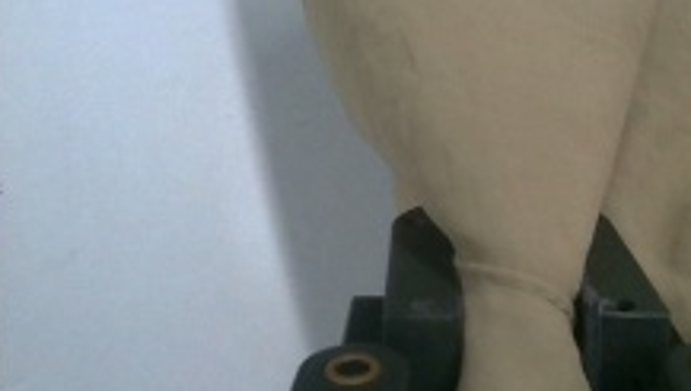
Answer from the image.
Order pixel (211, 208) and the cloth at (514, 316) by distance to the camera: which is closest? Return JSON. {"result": "cloth at (514, 316)"}
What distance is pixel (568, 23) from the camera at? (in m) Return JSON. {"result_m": 0.092}
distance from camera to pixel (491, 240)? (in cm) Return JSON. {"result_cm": 8.0}
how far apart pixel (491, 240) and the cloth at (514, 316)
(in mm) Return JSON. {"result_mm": 10}
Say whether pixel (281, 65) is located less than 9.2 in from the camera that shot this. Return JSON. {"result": true}
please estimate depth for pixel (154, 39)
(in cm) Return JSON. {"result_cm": 17.8}
